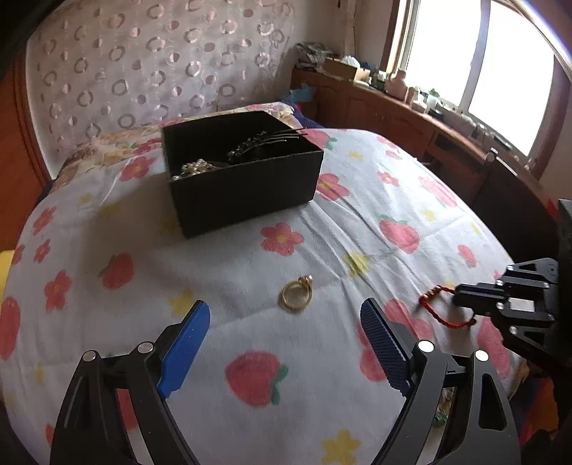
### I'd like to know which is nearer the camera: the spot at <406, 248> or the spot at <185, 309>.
The spot at <185, 309>

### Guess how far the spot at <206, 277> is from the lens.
15.0 centimetres

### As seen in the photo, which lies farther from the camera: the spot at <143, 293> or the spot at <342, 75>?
The spot at <342, 75>

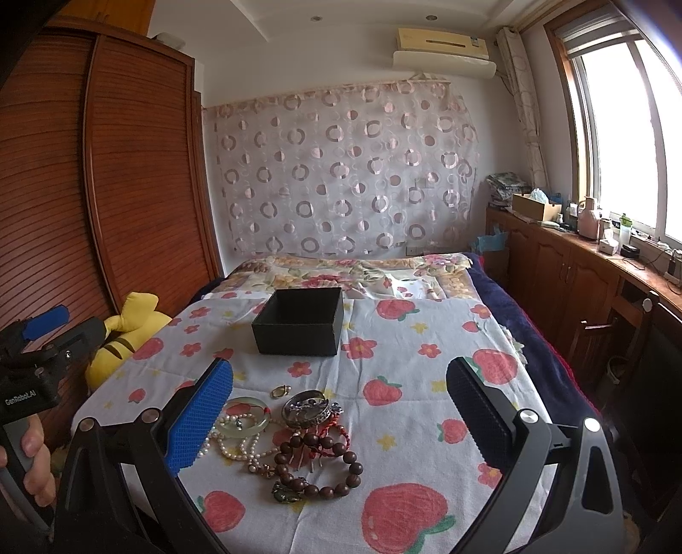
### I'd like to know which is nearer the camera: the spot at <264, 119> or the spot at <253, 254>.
The spot at <264, 119>

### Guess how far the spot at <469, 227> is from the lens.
207.8 centimetres

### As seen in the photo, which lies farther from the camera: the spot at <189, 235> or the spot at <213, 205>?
The spot at <213, 205>

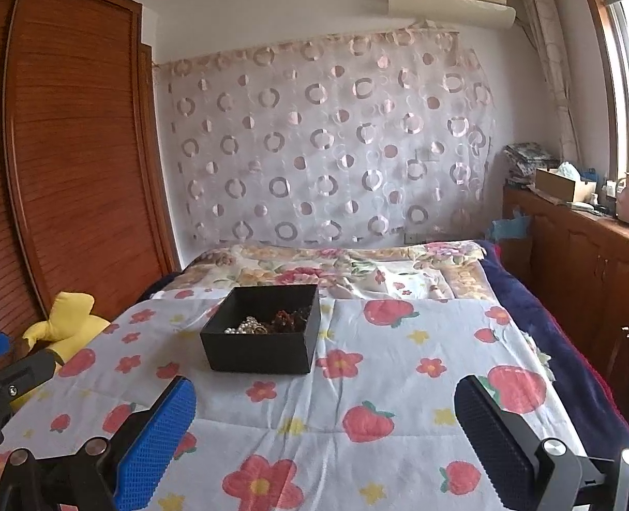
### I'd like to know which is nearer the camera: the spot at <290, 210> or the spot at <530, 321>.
The spot at <530, 321>

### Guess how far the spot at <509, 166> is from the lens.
190.8 centimetres

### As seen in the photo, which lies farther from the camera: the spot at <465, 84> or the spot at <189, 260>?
The spot at <189, 260>

